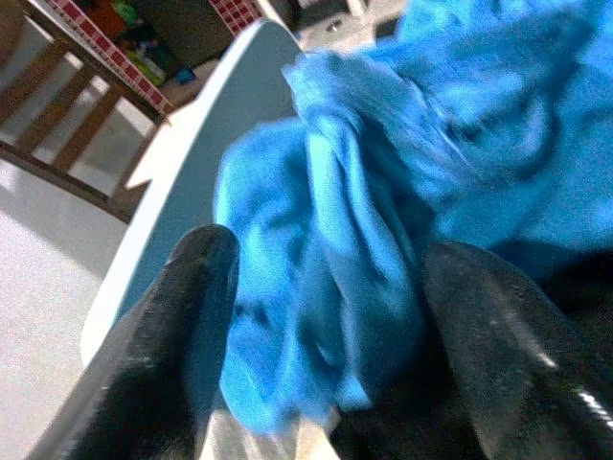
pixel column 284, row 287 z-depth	12 cm
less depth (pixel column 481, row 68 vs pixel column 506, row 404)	pixel column 506, row 404
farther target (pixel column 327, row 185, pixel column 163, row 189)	pixel column 163, row 189
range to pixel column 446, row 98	13 cm
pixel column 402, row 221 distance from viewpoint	12 cm
